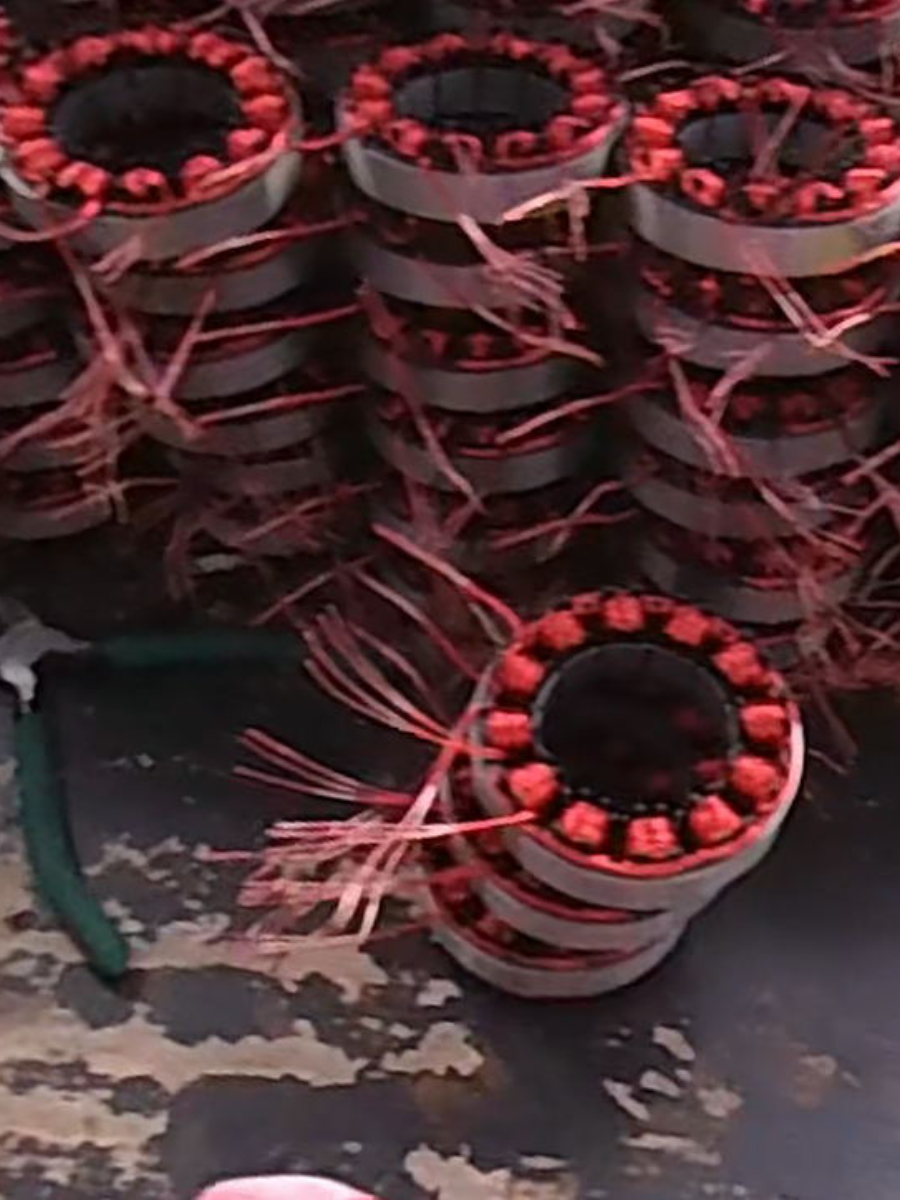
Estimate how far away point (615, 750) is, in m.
0.343
